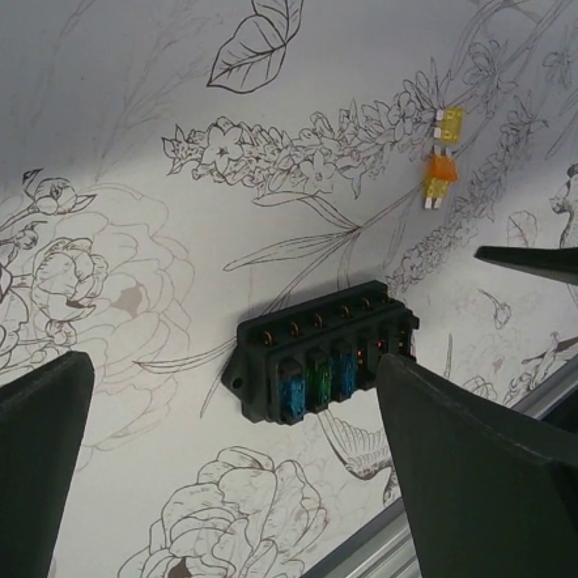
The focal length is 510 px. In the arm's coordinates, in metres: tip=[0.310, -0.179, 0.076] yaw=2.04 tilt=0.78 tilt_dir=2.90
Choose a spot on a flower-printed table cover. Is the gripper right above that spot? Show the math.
Flower-printed table cover: at (111, 171)
Going straight down, the gripper lands at: (126, 300)
Offset right in the image ≈ -0.002 m
Offset up in the image ≈ 0.051 m
Image right, in the arm's axes = (cos(yaw), sin(yaw)) = (cos(2.04), sin(2.04)) = (-0.452, 0.892)
Image up, in the arm's axes = (-sin(yaw), cos(yaw)) = (-0.892, -0.452)
Move = offset right · image right + offset up · image up = -0.002 · (-0.452, 0.892) + 0.051 · (-0.892, -0.452) = (-0.045, -0.025) m
Goal = tip + move = (0.310, -0.179) + (-0.045, -0.025) = (0.265, -0.204) m
Length of the move = √((-0.045)² + (-0.025)²) = 0.051 m
Lined up (within 0.02 m)? 0.051 ≥ 0.02, so no
